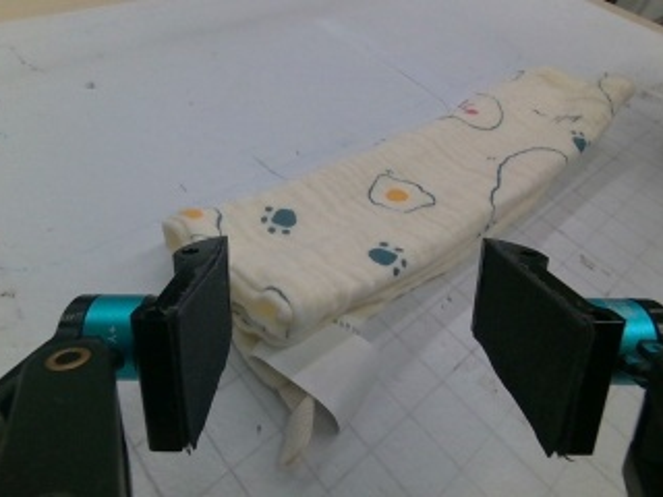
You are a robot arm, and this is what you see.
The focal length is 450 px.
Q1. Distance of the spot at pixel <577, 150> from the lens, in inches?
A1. 9.8 in.

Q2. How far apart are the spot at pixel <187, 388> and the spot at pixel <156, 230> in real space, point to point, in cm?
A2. 13.4 cm.

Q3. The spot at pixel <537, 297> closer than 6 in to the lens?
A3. Yes.

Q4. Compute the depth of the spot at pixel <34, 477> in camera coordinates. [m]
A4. 0.046 m.

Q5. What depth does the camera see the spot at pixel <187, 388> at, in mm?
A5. 73 mm.

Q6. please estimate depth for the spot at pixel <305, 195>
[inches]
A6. 7.7 in.

